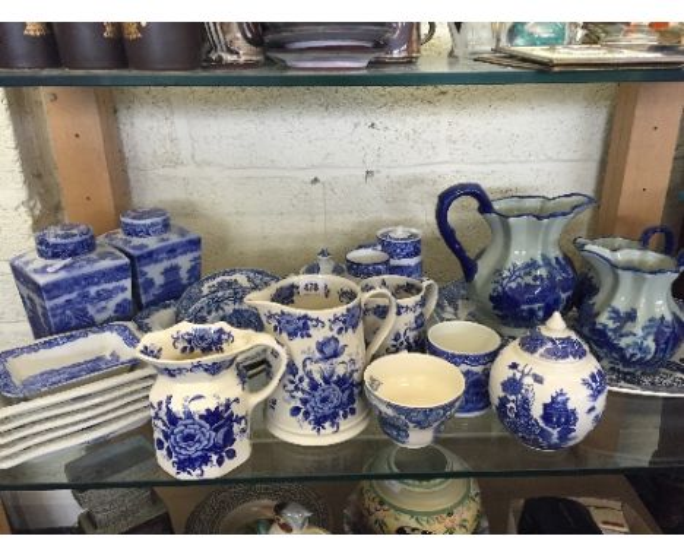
Q: Say the depth of the floral blue jug seen at <320, 355>. Use m. A rough figure will do. Leave out the unit.
A: 0.98
Q: please estimate depth for the surface at <158, 257>
Use m. A rough figure will do. Leave out the unit.
A: 1.09
Q: What is the depth value of the small blue and white dish seen at <224, 298>? Use m. A rough figure will do. Leave out the unit.
A: 1.10
Q: If I'm looking through this camera, how far away is the blue and white sugar bowl seen at <548, 387>? Use m. A rough figure will do. Leave out the unit.
A: 0.96
Q: Need to know the nearer one: the surface at <113, 124> or the surface at <29, 453>.
A: surface at <29, 453>
Q: What's the spatial distance between the small blue and white dish seen at <224, 298> and the square lidded caddy seen at <72, 281>? Use m. A rough figure will do. Leave out the unit.
A: 0.16
